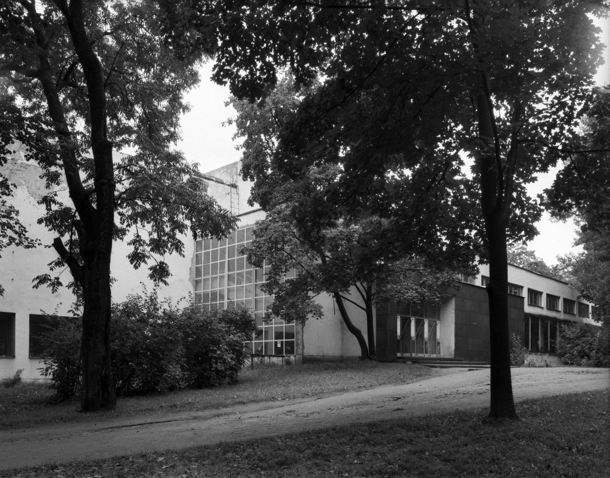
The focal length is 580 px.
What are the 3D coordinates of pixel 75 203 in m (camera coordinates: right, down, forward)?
(-5.89, -0.90, 15.02)

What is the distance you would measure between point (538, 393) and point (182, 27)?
11.8 m

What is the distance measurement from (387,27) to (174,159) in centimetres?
1013

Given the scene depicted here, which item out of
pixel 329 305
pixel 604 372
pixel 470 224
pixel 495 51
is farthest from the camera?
pixel 329 305

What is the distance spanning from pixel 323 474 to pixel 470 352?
29.5 metres

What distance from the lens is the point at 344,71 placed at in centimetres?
984

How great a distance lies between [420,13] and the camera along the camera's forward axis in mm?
8297

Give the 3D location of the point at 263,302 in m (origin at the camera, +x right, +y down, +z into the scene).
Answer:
(-2.31, 3.52, 32.56)

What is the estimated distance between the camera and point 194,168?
60.1 ft

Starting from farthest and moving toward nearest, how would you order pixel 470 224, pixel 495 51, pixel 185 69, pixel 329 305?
pixel 329 305 > pixel 185 69 > pixel 470 224 > pixel 495 51

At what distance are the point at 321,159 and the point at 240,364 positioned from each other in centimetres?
1178

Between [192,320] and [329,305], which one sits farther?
[329,305]

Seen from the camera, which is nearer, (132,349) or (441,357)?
(132,349)

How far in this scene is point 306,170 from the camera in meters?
12.6

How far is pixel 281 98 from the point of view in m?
24.1

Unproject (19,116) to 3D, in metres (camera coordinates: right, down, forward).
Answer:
(-6.04, -2.60, 12.36)

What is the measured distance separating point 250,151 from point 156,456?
1807 centimetres

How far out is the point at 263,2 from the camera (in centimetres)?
823

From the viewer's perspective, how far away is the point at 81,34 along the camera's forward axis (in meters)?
14.1

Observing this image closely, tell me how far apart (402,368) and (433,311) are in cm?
1014

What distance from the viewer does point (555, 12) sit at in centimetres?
1040

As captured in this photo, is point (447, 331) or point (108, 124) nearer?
point (108, 124)

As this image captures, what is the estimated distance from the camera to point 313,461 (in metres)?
7.71
